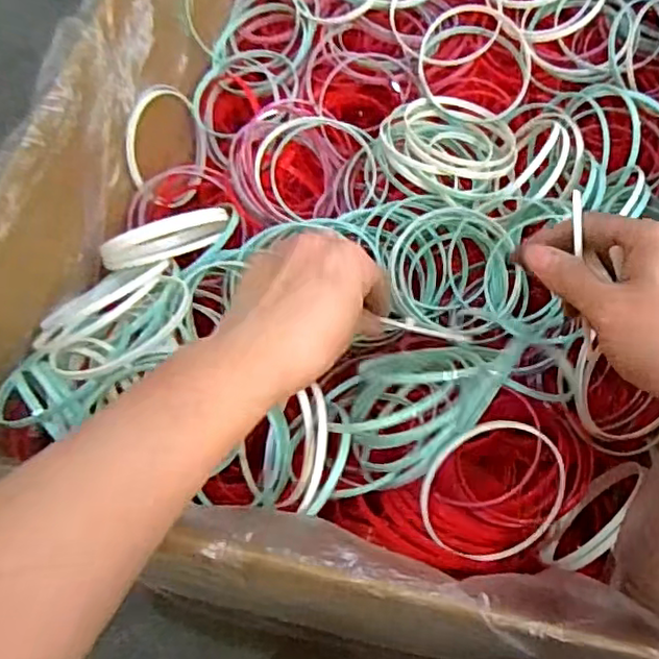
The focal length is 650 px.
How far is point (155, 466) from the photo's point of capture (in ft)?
0.942

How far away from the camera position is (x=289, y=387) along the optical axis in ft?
1.085

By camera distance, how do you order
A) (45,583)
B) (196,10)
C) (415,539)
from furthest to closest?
(196,10), (415,539), (45,583)

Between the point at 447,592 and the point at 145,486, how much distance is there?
0.454ft

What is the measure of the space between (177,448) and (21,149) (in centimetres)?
24.7

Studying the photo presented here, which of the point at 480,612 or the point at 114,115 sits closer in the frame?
the point at 480,612

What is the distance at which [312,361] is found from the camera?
1.111 feet

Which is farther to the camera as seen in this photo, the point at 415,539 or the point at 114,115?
the point at 114,115

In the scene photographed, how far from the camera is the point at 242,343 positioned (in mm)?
323

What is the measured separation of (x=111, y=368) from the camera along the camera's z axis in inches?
15.63

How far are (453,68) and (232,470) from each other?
0.368 m

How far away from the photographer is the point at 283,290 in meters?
0.342

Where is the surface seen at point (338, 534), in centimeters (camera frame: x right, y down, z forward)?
(0.7, 10.1, 32.2)

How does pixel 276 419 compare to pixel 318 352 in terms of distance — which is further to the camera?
pixel 276 419

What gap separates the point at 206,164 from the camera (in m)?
0.586

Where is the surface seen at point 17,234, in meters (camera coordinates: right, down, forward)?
(-0.182, -0.057, 0.431)

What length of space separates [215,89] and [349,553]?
1.384ft

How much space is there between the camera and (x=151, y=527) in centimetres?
28.8

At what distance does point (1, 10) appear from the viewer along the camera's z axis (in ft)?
3.496

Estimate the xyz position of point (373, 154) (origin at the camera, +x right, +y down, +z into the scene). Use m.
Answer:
(0.038, -0.136, 0.506)

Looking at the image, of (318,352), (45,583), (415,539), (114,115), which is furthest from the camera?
(114,115)

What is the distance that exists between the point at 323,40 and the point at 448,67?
0.106 meters

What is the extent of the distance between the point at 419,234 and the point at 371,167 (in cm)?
7.5
